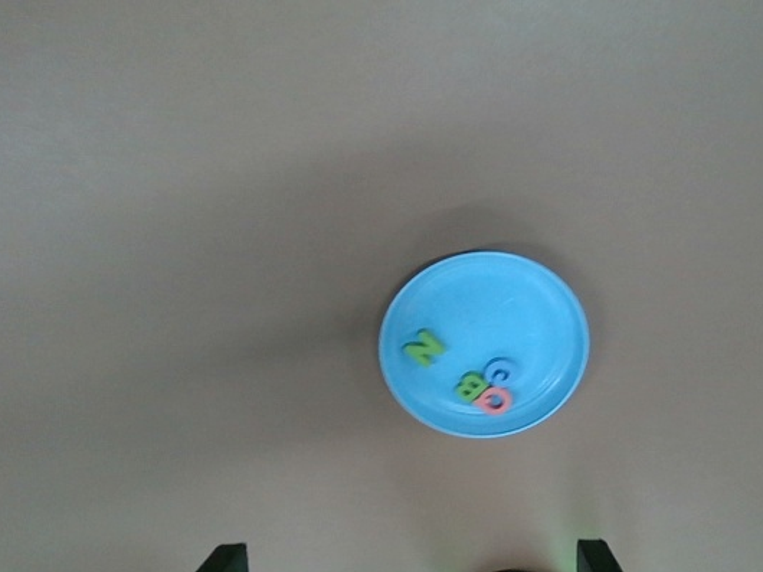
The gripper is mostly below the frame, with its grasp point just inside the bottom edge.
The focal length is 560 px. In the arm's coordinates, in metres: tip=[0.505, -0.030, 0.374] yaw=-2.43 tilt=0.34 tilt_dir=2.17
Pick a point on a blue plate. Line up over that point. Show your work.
Blue plate: at (482, 337)
Where the gripper would land: (448, 230)
Offset right in the image ~ 0.033 m
Offset up in the image ~ -0.107 m
Image right, in the arm's axes = (cos(yaw), sin(yaw)) = (cos(-2.43), sin(-2.43)) = (-0.757, -0.653)
Image up, in the arm's axes = (-sin(yaw), cos(yaw)) = (0.653, -0.757)
Move = offset right * image right + offset up * image up = 0.033 * (-0.757, -0.653) + (-0.107) * (0.653, -0.757) = (-0.095, 0.059) m
Goal = tip + move = (0.505, -0.030) + (-0.095, 0.059) = (0.410, 0.029) m
Distance to move = sqrt((-0.095)**2 + 0.059**2) = 0.112 m
Already lined up (within 0.02 m)? 0.112 >= 0.02, so no
